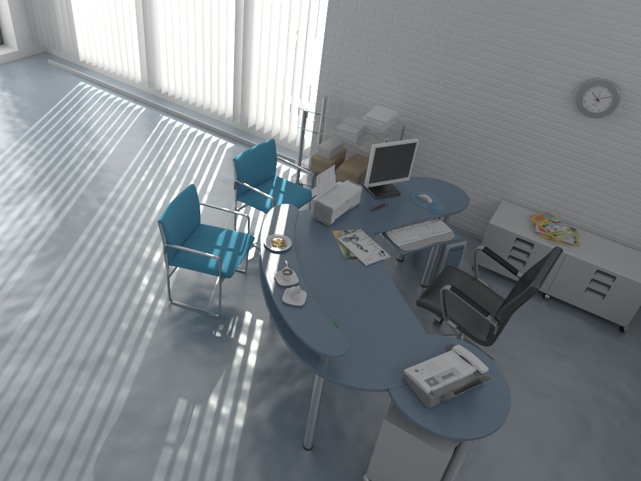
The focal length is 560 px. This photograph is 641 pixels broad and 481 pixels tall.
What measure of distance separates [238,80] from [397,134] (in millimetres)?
1853

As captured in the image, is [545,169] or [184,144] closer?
[545,169]

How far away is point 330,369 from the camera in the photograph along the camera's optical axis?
8.88 feet

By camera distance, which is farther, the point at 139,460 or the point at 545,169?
the point at 545,169

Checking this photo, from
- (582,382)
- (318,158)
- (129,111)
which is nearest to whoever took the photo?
(582,382)

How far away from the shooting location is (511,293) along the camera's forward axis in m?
3.46

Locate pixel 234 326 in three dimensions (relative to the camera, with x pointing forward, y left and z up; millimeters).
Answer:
(3865, 599, -599)

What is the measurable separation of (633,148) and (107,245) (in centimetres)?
403

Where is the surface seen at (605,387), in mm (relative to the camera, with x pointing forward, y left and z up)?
(3825, -1964, -1016)

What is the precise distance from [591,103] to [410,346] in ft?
7.88

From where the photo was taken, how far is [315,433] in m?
3.11

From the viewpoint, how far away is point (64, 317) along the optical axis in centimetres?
375

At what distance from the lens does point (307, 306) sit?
2.83 metres

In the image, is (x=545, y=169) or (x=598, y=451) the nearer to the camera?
(x=598, y=451)

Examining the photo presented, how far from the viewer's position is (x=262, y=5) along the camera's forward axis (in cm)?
507

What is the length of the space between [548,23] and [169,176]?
11.3 feet

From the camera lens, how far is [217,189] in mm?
5183

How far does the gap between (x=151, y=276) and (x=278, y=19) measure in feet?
8.90

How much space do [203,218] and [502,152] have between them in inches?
101

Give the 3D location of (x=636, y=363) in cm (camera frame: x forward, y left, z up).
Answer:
(404, -230, -90)

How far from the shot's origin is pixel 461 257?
4334 mm

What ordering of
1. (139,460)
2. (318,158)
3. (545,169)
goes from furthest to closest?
(318,158) > (545,169) > (139,460)

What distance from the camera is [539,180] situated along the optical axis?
4517mm
